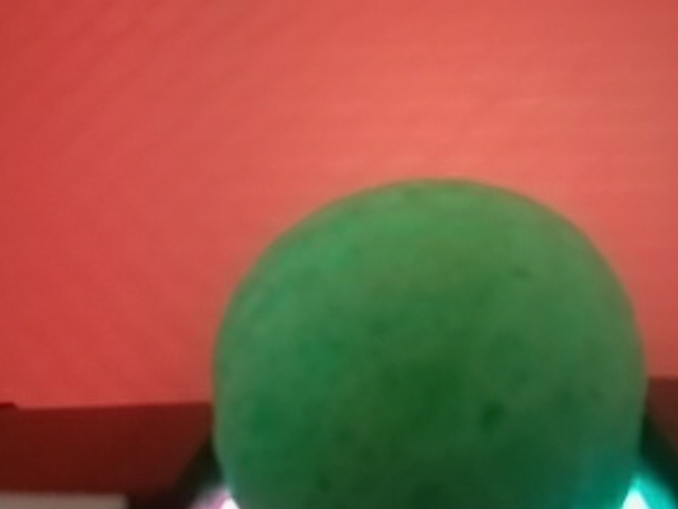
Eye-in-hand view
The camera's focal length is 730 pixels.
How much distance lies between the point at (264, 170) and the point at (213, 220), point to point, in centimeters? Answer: Looks like 1.6 cm.
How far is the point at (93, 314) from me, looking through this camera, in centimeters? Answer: 17.2 cm.
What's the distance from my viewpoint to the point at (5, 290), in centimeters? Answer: About 17.6 cm from the camera.
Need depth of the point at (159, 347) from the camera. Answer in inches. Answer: The camera is 6.7 in from the point at (159, 347).
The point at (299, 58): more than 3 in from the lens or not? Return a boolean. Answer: true
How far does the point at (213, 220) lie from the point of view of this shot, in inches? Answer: 6.6 in, roughly.
